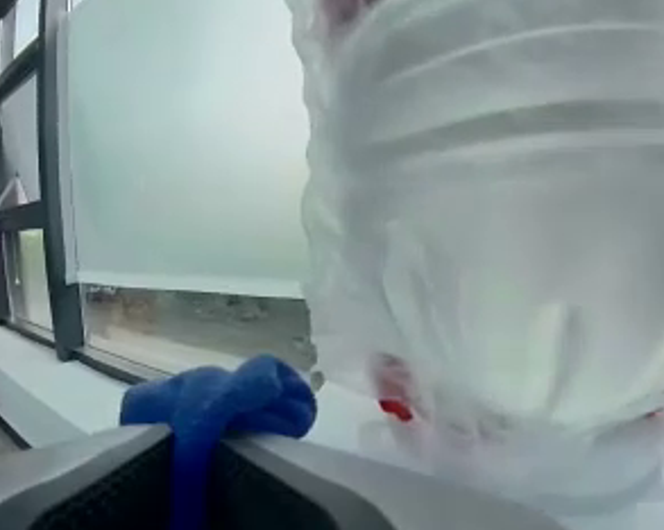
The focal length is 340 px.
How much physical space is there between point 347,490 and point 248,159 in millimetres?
914

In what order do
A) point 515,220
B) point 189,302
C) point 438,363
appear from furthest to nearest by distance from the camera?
1. point 189,302
2. point 438,363
3. point 515,220

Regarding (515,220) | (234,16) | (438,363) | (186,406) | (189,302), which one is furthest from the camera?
(189,302)

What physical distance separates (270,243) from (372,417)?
28.45 inches

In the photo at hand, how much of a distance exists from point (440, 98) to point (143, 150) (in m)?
1.141

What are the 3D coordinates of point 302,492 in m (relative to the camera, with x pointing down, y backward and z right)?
(0.050, -0.069, -0.003)

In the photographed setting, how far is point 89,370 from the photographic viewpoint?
1.131 m

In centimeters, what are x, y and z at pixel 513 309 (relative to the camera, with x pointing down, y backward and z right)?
(1.5, -12.6, 6.5)

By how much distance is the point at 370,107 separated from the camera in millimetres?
146

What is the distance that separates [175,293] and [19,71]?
1.562 meters

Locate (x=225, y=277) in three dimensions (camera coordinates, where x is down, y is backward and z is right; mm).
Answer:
(38, -974, -307)

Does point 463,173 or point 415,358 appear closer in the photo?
point 463,173

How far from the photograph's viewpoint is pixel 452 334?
142 millimetres

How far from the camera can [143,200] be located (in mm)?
1027

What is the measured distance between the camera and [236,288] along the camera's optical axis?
0.968 metres

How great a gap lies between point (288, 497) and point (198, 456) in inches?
1.33

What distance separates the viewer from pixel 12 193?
54.00 inches

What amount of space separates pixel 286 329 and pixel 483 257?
0.904 meters

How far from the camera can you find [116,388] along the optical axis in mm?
1038

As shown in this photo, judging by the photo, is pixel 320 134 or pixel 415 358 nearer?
pixel 415 358

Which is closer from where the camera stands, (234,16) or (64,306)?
(234,16)

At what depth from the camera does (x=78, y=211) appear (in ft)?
3.748

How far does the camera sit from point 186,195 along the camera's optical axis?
0.968 metres
